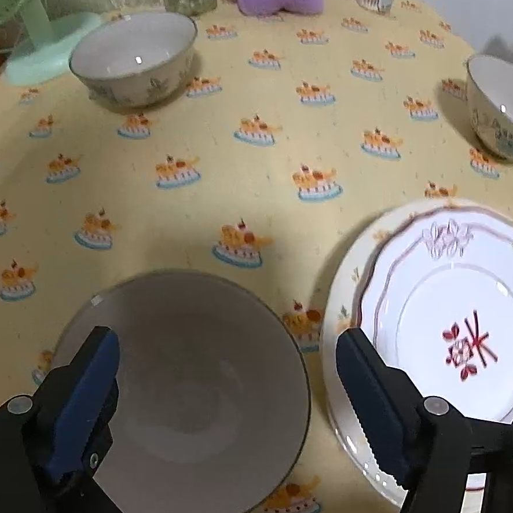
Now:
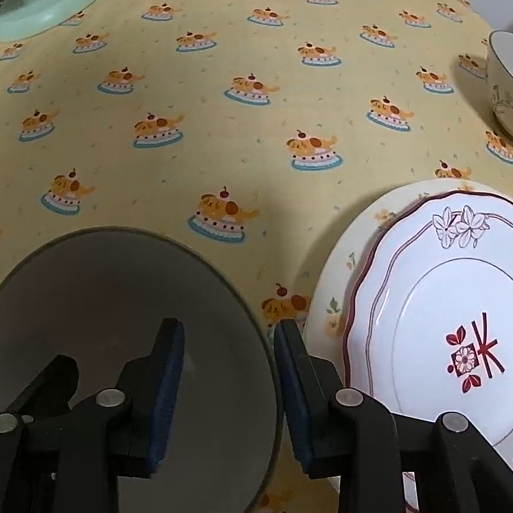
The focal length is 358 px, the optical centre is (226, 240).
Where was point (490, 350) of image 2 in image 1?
[483, 342]
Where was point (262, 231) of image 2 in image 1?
[277, 256]
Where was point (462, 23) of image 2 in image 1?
[444, 48]
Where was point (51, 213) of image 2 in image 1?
[85, 249]
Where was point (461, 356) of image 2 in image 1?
[457, 349]
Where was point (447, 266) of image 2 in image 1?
[438, 273]
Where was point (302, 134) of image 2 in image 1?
[305, 168]
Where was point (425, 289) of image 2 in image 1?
[420, 294]
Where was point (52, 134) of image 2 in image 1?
[79, 176]
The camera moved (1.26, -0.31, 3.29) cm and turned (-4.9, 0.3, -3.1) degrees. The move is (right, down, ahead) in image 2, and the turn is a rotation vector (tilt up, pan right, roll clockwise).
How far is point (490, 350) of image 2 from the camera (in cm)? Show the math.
Same point in image 1: (483, 342)
Lens distortion: too large to triangulate
Estimated depth ≈ 15.7 cm
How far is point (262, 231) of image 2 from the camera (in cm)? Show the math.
Same point in image 1: (277, 256)
Lens distortion: small
With the camera's turn undone = (277, 256) rotated by (4.9, -0.3, 3.1) degrees = (275, 228)
Parallax in x = 275 − 262 = 13 px
Pixels from centre = 275 − 226 = 49 px
Depth = (focal length × move right − pixels from centre × move ahead) ÷ parallax = (358 × 1.26 − 49 × 3.29) ÷ 13 = (451.08 − 161.21) ÷ 13 = 289.87 ÷ 13 = 22.3 cm
